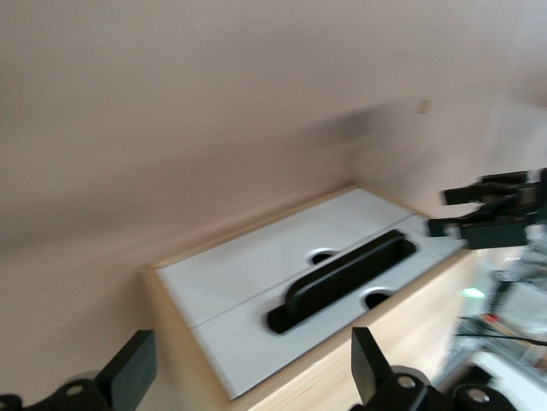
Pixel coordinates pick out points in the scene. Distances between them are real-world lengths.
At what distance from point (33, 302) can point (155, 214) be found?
141 mm

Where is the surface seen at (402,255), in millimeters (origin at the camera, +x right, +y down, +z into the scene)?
(140, 51, 364)

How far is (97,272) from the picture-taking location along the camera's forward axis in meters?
0.347

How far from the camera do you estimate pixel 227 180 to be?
1.295 ft

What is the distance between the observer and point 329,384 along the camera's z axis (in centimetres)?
29.1

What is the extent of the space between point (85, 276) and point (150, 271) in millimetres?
65

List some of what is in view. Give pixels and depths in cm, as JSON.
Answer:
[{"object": "panel", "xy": [247, 282], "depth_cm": 34.6}]

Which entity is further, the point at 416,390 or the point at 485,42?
the point at 485,42

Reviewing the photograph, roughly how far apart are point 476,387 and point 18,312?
1.250ft

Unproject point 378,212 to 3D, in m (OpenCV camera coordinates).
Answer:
(0.139, 0.005, 0.452)

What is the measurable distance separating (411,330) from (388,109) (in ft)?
1.071

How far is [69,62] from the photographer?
26.3 cm

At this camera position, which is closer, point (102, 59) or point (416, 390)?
point (416, 390)

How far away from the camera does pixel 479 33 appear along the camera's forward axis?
22.47 inches

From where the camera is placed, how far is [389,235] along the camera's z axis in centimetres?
35.7

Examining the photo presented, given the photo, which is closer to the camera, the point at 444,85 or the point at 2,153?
the point at 2,153

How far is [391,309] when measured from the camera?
0.306 m

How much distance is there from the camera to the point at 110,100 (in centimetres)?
29.1
